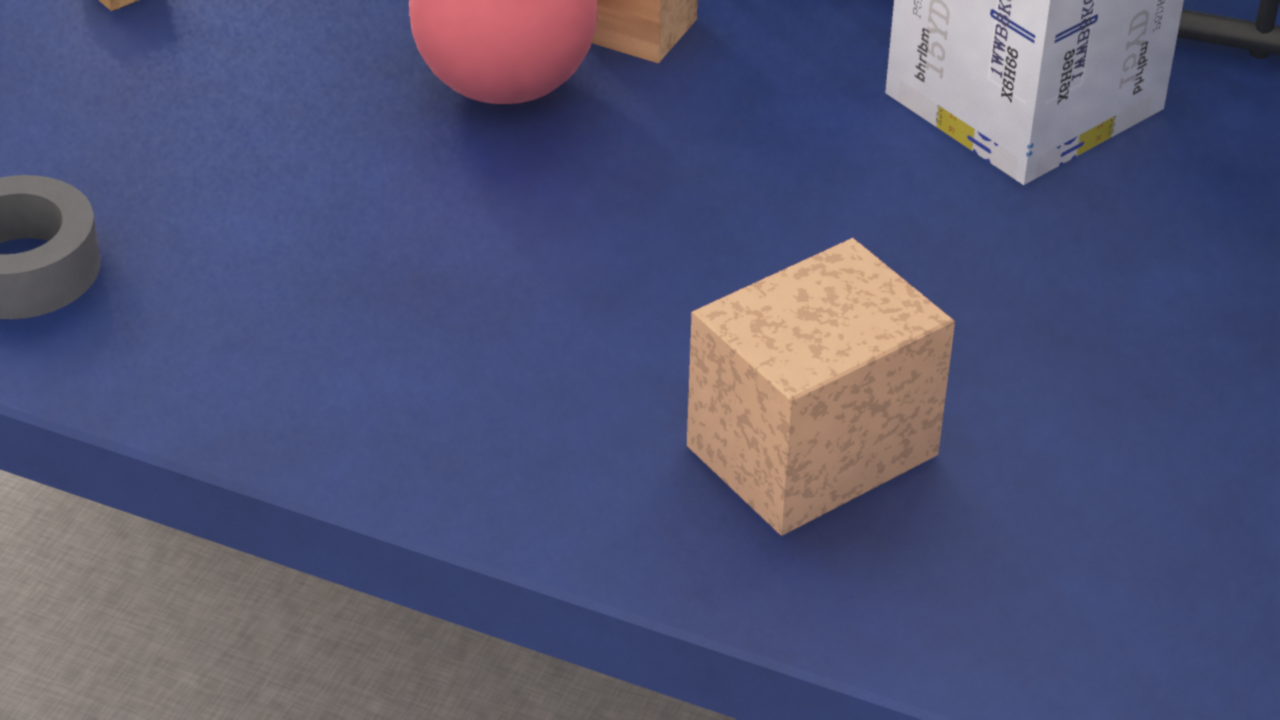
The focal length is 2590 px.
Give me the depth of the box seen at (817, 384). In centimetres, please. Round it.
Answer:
74 centimetres
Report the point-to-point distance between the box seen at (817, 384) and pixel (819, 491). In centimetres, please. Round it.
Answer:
4 centimetres
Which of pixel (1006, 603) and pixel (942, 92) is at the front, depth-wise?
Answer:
pixel (1006, 603)
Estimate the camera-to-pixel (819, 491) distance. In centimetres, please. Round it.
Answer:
77 centimetres
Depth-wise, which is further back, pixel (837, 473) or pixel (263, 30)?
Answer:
pixel (263, 30)
